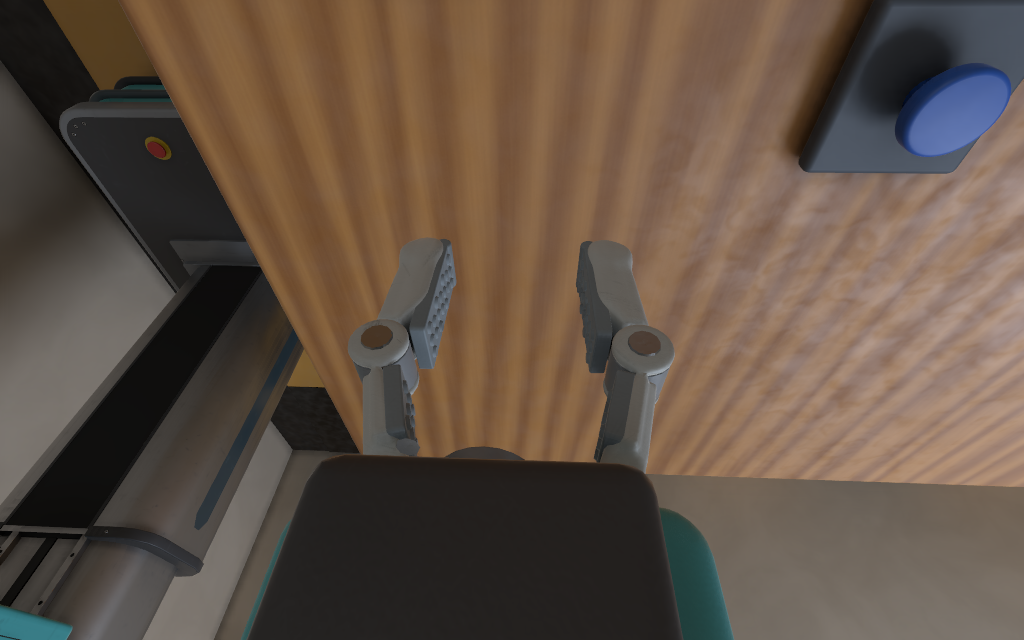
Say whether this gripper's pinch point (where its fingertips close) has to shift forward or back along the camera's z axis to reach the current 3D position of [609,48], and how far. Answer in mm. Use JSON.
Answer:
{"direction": "forward", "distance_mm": 216}

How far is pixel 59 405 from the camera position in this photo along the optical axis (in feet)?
3.963

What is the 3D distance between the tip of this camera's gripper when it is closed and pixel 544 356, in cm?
48.4

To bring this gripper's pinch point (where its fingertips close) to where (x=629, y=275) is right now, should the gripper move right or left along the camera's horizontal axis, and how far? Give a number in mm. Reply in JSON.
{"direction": "right", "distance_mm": 28}

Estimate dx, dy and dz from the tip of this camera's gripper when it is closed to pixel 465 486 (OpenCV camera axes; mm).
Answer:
(-5, 24, -81)

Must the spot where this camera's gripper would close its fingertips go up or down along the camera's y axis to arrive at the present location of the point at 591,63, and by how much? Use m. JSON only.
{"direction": "up", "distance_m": 0.187}

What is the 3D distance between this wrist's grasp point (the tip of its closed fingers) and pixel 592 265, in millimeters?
21

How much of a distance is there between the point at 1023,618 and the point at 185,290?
324.7 cm

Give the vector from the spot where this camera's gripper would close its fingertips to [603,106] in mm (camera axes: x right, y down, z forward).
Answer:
(74, -165, 246)

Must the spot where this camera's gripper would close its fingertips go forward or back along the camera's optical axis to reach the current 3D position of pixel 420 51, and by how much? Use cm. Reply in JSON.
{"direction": "forward", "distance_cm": 22.3}

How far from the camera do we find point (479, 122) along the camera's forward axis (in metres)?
0.379

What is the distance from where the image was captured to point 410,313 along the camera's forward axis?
0.103 meters

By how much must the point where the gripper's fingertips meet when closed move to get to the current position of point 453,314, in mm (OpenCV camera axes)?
(-72, 3, 428)

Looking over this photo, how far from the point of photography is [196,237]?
107.0cm

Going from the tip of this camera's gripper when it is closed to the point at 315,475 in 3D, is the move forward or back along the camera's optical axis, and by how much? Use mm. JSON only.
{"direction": "back", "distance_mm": 80}

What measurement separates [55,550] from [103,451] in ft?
0.503

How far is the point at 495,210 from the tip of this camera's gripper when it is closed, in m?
0.335

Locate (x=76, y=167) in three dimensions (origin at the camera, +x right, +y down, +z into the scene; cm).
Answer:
(-120.4, -42.2, 123.9)

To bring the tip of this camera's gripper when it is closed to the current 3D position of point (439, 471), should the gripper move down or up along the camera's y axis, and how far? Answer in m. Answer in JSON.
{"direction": "down", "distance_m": 0.023}
